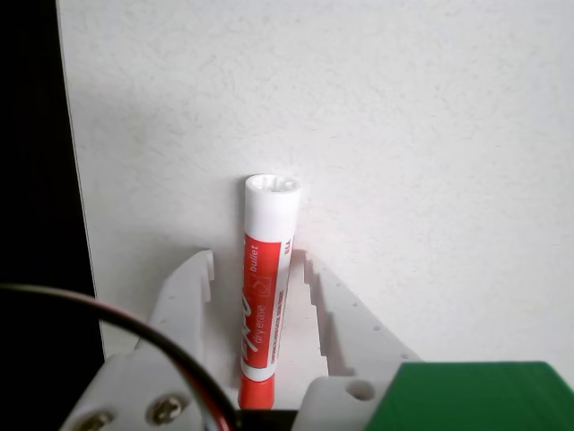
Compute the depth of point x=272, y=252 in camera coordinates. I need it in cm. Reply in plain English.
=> Point x=272, y=252 is at a depth of 13 cm.
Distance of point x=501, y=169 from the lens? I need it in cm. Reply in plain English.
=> The range from the camera to point x=501, y=169 is 14 cm.
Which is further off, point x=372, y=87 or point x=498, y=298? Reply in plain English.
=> Of point x=372, y=87 and point x=498, y=298, the more remote from the camera is point x=498, y=298.
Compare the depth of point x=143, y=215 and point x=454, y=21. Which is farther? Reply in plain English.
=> Looking at point x=143, y=215 and point x=454, y=21, the one further back is point x=143, y=215.
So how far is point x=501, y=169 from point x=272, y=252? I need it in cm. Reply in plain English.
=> Point x=272, y=252 lies at a distance from point x=501, y=169 of about 11 cm.
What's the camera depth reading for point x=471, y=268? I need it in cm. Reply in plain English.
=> The camera depth at point x=471, y=268 is 16 cm.
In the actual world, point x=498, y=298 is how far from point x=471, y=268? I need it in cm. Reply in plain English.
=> In the real scene, point x=498, y=298 and point x=471, y=268 are separated by 3 cm, point to point.
